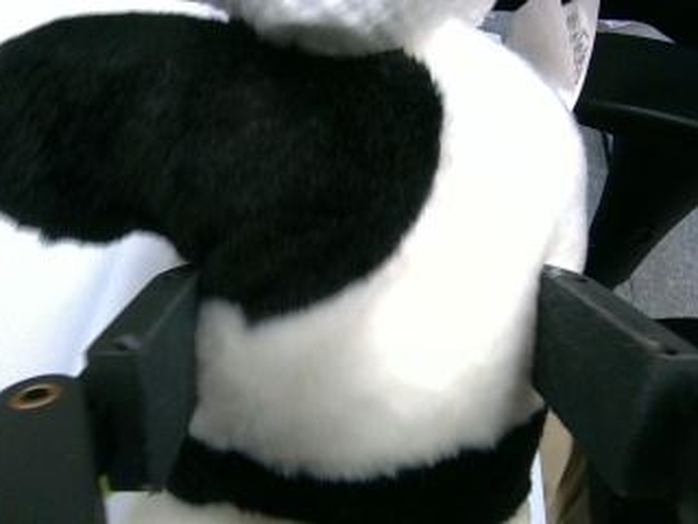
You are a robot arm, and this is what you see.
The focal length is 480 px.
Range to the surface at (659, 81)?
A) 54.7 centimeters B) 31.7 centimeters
B

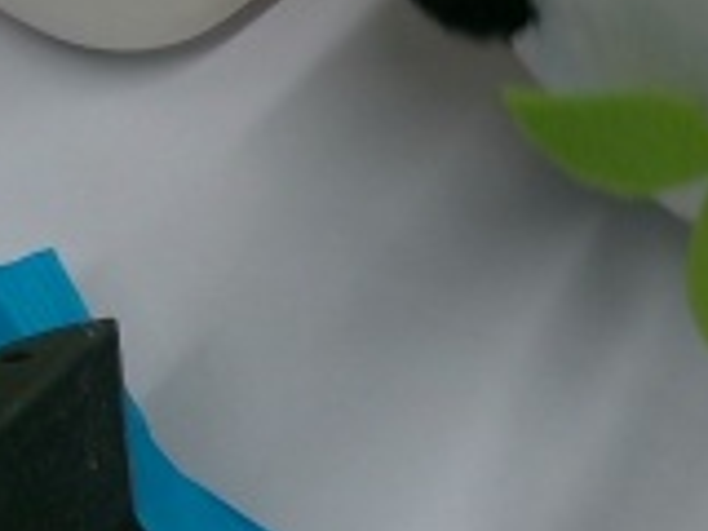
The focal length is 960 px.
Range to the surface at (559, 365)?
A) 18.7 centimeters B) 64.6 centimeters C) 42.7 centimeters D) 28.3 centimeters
A

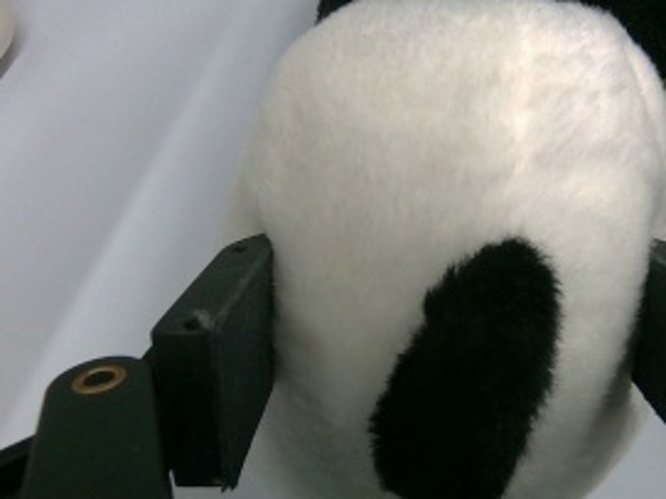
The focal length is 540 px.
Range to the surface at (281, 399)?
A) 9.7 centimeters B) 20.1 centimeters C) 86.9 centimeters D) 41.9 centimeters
A

